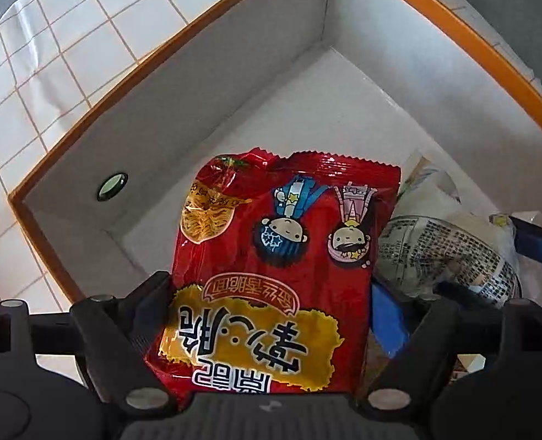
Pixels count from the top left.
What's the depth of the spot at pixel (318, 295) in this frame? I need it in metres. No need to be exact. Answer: Its depth is about 0.13 metres.
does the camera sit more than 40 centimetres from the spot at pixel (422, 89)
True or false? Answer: False
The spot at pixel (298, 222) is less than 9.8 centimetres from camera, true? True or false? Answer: False
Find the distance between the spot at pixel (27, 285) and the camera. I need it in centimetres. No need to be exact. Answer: Its depth is about 27 centimetres.
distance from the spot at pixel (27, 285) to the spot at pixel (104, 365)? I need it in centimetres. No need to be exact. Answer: About 25 centimetres.
